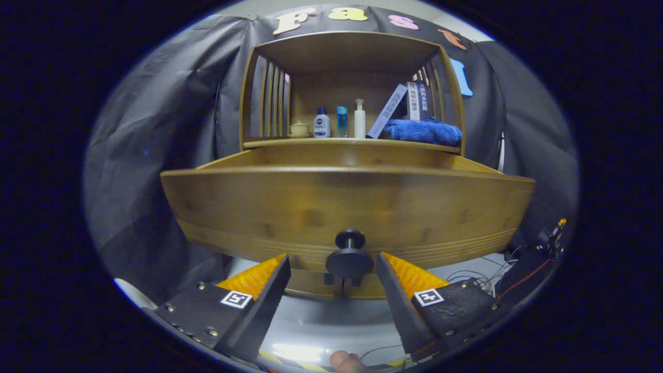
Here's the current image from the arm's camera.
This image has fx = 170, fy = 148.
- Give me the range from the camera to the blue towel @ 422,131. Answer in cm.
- 31.4 centimetres
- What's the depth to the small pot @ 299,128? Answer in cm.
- 58.3 centimetres
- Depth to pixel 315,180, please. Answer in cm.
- 12.7 centimetres
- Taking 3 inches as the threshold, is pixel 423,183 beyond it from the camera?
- yep
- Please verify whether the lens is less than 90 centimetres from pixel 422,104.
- yep
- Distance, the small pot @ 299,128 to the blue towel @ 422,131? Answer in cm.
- 43.8 centimetres
